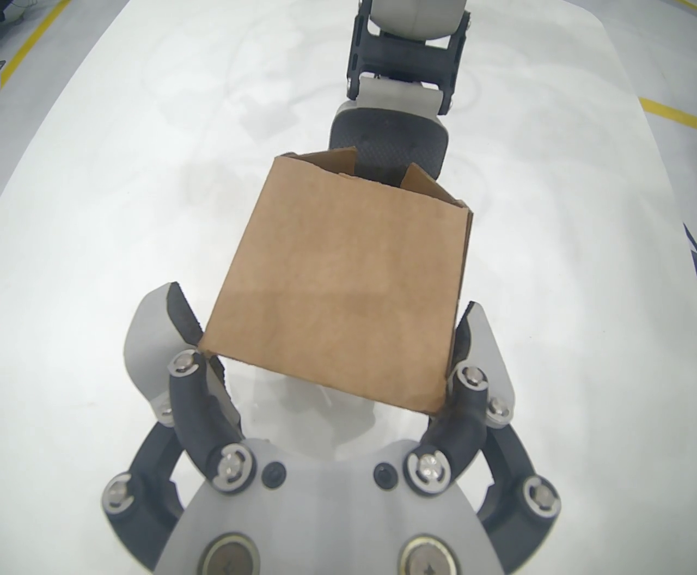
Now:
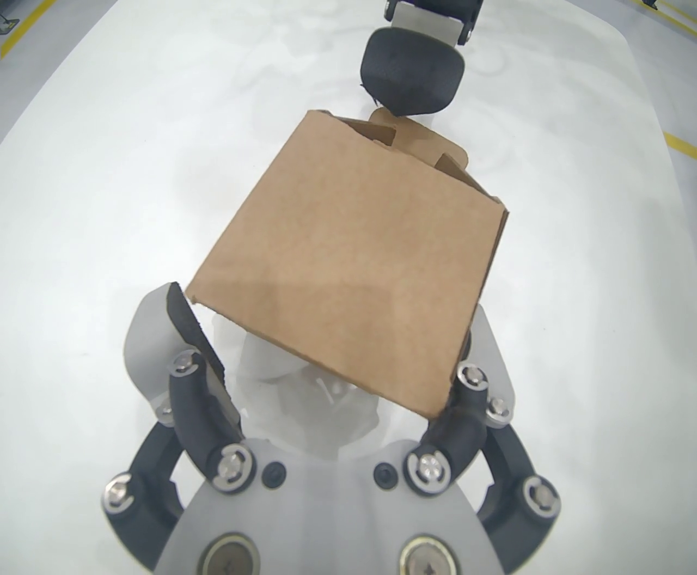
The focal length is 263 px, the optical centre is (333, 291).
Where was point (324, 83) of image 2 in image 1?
[296, 110]
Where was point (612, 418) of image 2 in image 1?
[607, 413]
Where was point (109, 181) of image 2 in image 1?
[102, 230]
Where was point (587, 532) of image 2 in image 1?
[589, 528]
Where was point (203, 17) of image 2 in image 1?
[175, 57]
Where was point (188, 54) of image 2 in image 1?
[164, 97]
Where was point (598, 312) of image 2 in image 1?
[585, 307]
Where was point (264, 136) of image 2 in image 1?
[243, 171]
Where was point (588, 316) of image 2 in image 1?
[575, 313]
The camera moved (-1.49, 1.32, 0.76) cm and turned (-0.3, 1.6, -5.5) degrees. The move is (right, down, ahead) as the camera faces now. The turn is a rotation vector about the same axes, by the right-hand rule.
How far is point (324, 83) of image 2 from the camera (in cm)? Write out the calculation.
Same point in image 1: (296, 110)
Lens distortion: too large to triangulate
Depth by eye ≈ 20.3 cm
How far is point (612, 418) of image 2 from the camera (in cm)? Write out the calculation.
Same point in image 1: (607, 413)
Lens distortion: too large to triangulate
Depth by eye ≈ 15.7 cm
